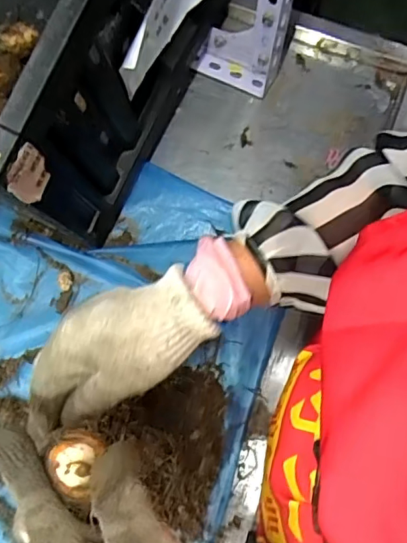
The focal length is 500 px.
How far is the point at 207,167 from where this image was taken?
52.4cm

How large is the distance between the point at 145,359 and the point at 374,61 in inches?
16.45

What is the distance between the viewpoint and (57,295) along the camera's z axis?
490 millimetres

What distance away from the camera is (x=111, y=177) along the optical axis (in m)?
0.471

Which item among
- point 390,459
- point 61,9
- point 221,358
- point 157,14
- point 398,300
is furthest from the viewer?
point 221,358

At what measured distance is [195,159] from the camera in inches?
20.72

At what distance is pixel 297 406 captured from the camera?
0.355 metres

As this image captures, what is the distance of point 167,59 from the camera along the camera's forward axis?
0.468m

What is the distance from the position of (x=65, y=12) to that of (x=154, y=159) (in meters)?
0.242

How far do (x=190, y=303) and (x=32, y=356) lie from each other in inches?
9.04

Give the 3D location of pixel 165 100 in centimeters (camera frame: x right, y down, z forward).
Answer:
(-3.7, -16.5, 50.3)

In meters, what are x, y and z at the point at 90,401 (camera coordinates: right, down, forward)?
(-0.075, 0.087, 0.331)

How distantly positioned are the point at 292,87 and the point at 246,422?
13.79 inches

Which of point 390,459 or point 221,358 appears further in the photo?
point 221,358

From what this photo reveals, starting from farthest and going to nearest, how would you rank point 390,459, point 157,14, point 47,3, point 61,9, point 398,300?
point 47,3, point 157,14, point 61,9, point 398,300, point 390,459

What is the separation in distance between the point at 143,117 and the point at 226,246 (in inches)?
7.94

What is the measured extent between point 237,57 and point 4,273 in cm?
32.8

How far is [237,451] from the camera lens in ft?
1.474

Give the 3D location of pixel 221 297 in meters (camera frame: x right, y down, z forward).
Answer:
(0.012, 0.018, 0.330)

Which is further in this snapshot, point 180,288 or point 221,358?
point 221,358

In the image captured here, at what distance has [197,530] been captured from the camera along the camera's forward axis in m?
0.431

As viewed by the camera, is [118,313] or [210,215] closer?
[118,313]

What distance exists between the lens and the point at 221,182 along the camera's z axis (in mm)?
519
